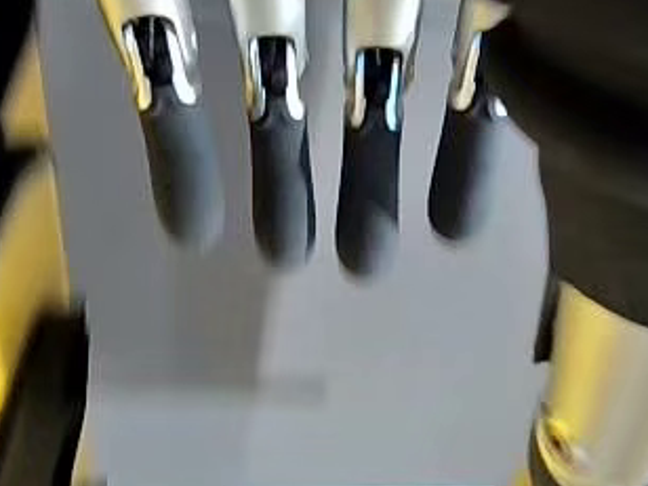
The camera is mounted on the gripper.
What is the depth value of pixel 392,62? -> 14.3 cm
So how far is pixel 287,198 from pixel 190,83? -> 3.8 cm
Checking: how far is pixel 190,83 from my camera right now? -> 14.0 cm
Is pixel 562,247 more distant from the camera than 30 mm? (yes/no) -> Yes
